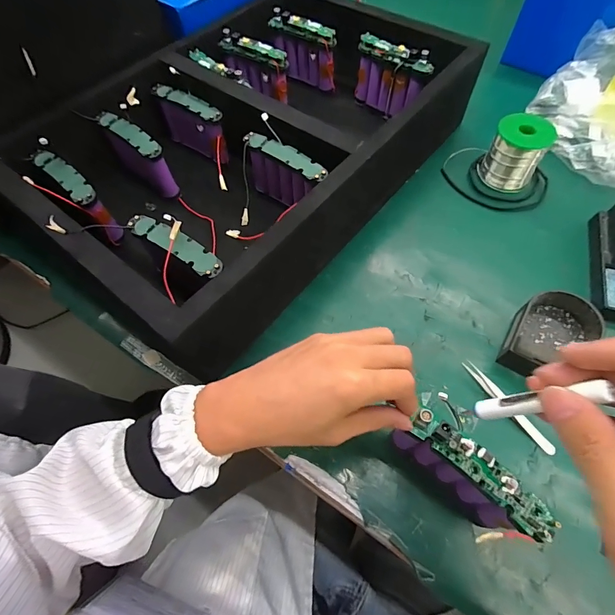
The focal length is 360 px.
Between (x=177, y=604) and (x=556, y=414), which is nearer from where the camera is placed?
(x=556, y=414)

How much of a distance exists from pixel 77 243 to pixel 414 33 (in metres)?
0.482

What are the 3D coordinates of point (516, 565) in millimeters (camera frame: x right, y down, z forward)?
(170, 210, 293)

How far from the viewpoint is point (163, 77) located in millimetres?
478

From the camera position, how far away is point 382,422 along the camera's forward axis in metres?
0.258

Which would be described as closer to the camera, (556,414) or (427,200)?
(556,414)

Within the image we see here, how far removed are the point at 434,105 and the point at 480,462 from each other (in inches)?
15.55

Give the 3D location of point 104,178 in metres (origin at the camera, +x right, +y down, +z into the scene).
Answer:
(-0.244, -0.155, 0.433)

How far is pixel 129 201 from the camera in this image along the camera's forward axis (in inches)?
17.94

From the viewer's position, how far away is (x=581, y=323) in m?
0.388

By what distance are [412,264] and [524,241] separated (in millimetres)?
148

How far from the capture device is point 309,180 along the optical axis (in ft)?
1.301

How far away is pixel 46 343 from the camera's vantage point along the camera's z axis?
1.235m

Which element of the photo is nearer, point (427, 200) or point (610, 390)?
point (610, 390)

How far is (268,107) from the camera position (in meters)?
0.419

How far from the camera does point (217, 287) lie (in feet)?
0.983

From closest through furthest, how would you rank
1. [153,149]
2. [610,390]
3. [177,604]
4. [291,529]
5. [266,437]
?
[610,390] → [266,437] → [177,604] → [153,149] → [291,529]

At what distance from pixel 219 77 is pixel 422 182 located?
0.304 m

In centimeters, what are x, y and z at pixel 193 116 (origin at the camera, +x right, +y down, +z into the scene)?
(-14.8, -24.6, 46.5)

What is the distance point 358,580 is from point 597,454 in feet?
1.298

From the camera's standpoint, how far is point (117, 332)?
407 mm

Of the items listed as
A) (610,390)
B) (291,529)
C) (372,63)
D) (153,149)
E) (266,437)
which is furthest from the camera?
(372,63)

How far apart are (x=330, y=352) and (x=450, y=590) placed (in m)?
0.229
